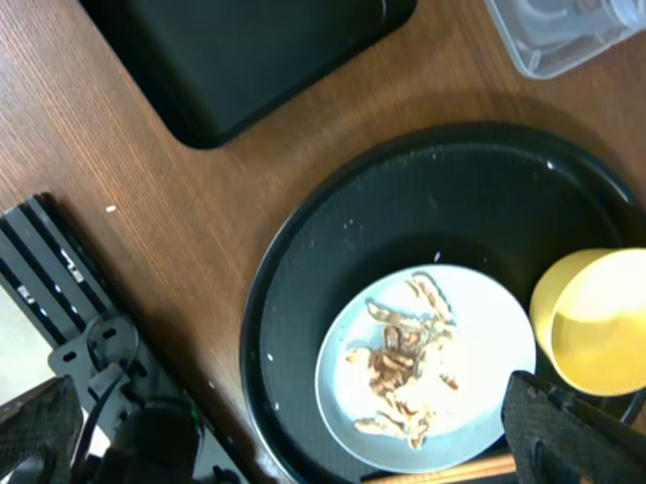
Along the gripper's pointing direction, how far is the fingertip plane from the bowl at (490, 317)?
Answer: roughly 23.4 cm
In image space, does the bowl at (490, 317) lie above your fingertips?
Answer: yes
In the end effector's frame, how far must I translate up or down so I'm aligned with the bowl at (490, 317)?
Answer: 14.7 cm down
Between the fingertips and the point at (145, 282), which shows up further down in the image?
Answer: the fingertips
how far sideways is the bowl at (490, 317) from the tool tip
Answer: 16.5 cm to the right
